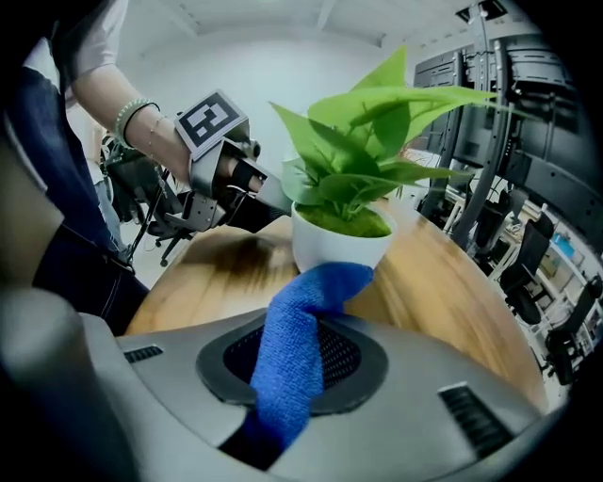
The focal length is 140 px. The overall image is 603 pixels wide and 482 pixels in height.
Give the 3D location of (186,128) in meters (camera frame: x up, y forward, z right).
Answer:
(0.112, 0.097, -0.114)

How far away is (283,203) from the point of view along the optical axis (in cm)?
15.3

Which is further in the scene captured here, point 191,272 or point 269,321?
point 191,272

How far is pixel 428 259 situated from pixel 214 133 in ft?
1.19

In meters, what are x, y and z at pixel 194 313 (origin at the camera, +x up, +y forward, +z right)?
(-0.072, 0.111, -0.103)

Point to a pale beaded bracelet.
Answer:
(131,113)

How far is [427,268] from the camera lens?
7.40 inches

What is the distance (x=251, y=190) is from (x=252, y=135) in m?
2.08

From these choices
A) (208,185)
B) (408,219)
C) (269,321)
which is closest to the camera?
(269,321)

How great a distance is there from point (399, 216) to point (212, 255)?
0.45 metres

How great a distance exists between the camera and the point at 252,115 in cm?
146.3

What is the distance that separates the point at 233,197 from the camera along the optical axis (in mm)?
177

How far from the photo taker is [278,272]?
16.8 cm

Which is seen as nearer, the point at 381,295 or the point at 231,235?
the point at 381,295

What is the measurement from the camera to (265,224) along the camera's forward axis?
0.20m

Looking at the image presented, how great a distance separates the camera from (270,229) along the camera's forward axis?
246 millimetres

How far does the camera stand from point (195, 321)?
105mm
